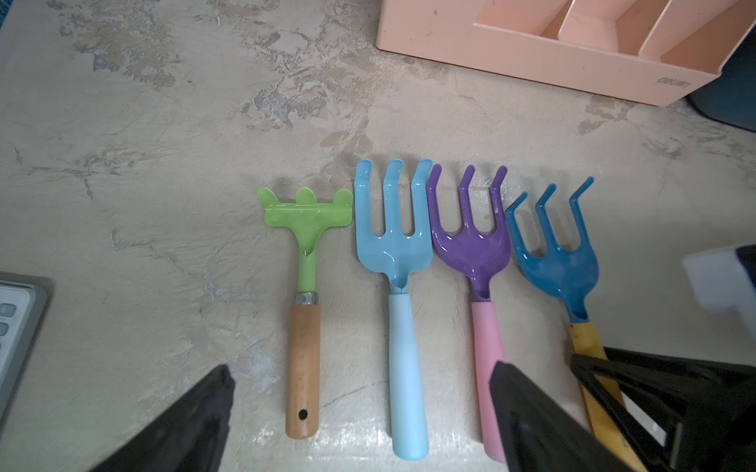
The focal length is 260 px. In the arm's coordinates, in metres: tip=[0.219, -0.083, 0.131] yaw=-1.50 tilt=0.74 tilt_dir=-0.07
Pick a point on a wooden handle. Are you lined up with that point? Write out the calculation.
Wooden handle: at (305, 310)
Where the gripper would land if it went straight down: (347, 339)
Gap right in the picture ≈ -0.032 m
Gap up in the picture ≈ 0.021 m
Picture right, in the arm's axes = (cos(yaw), sin(yaw)) = (cos(-1.50), sin(-1.50)) = (0.071, -0.997)
Picture up, in the arm's axes = (-sin(yaw), cos(yaw)) = (0.997, 0.071)
Move = gap right × picture right + gap up × picture up = -0.032 × (0.071, -0.997) + 0.021 × (0.997, 0.071) = (0.019, 0.033) m
New position = tip + move = (0.219, -0.083) + (0.019, 0.033) = (0.238, -0.050) m
Distance to move = √(0.019² + 0.033²) = 0.038 m
Lined up (within 0.02 m)? 0.038 ≥ 0.02, so no
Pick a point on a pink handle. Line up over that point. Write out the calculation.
Pink handle: at (488, 354)
Where the gripper would land if it went straight down: (347, 339)
Gap right in the picture ≈ 0.105 m
Gap up in the picture ≈ -0.009 m
Picture right, in the arm's axes = (cos(yaw), sin(yaw)) = (cos(-1.50), sin(-1.50)) = (0.071, -0.997)
Picture up, in the arm's axes = (-sin(yaw), cos(yaw)) = (0.997, 0.071)
Move = gap right × picture right + gap up × picture up = 0.105 × (0.071, -0.997) + (-0.009) × (0.997, 0.071) = (-0.002, -0.105) m
New position = tip + move = (0.219, -0.083) + (-0.002, -0.105) = (0.217, -0.188) m
Distance to move = √((-0.002)² + (-0.105)²) = 0.105 m
Lined up before moving (within 0.02 m)? 0.105 ≥ 0.02, so no
